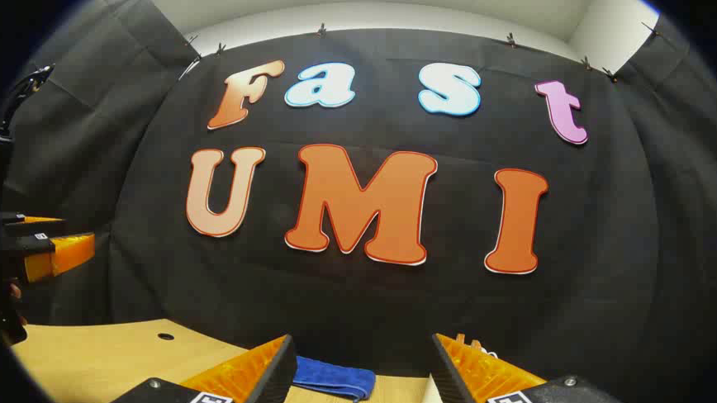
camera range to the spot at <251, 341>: 595 millimeters.
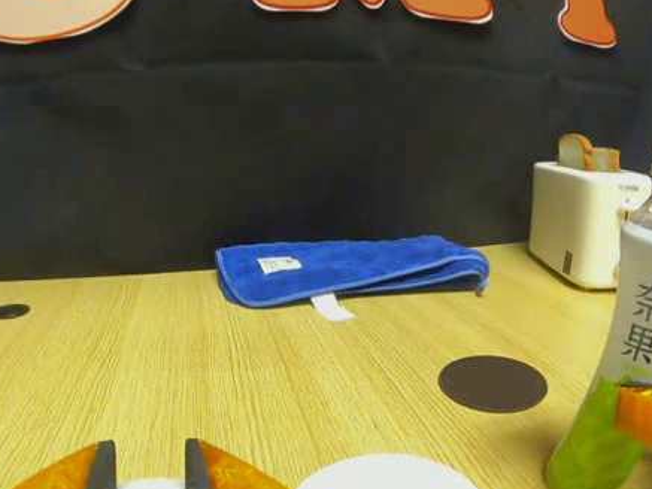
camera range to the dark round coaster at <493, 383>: 392 millimeters.
